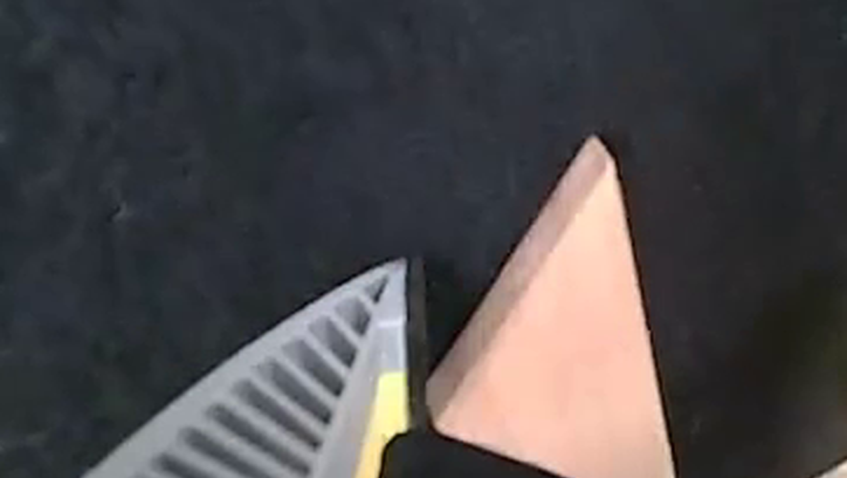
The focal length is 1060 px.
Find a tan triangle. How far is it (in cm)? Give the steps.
Position in the image: (558, 345)
Opposite edges: (438, 364), (648, 325)
Apparent size = sqrt((648 - 438)^2 + (364 - 325)^2) = 214 px
Real size: about 2.4 cm
Depth = focal length * real size / apparent size = 1060 * 2.4 / 214 = 11.9 cm
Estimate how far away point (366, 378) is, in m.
0.104
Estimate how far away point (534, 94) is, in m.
0.111
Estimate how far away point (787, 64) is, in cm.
11.6
